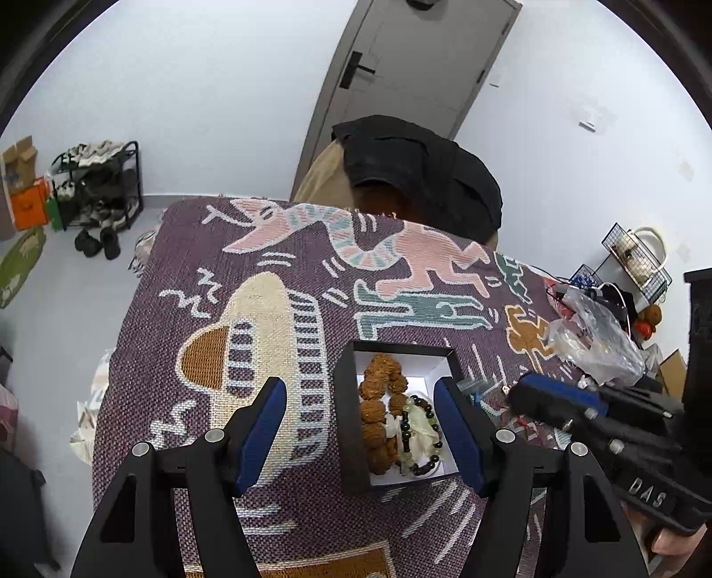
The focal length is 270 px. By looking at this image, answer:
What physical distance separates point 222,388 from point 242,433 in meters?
0.153

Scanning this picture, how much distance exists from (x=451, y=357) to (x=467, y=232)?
1.540ft

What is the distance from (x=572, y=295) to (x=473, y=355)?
32.7 centimetres

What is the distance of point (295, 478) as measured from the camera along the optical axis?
17.9 cm

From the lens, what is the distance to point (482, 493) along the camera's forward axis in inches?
2.30

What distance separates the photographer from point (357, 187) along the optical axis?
540 mm

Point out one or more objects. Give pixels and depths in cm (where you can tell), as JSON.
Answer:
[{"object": "black jewelry box", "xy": [351, 413], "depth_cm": 19.0}, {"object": "dark bead bracelet", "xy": [423, 434]}, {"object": "chunky brown seed-bead bracelet", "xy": [378, 400]}, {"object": "shoe rack", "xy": [98, 187]}, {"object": "crumpled clear plastic bag", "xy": [596, 337]}, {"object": "patterned purple tablecloth", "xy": [285, 248], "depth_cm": 34.7}]

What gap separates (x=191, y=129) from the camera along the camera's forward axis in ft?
3.441

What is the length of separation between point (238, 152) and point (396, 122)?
113.8cm

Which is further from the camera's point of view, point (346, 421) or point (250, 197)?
point (250, 197)

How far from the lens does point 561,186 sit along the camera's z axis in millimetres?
822

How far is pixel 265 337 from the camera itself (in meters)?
0.253

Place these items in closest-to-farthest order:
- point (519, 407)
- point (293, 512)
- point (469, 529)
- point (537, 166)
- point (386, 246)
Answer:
point (519, 407) → point (293, 512) → point (469, 529) → point (386, 246) → point (537, 166)

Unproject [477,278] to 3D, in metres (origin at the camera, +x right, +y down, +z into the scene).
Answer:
(0.218, -0.055, 0.467)

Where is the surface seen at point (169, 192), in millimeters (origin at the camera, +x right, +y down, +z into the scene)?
(-1181, -729, 1297)

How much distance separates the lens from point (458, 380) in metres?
0.234

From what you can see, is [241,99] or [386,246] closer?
[386,246]

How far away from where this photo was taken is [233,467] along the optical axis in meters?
0.064
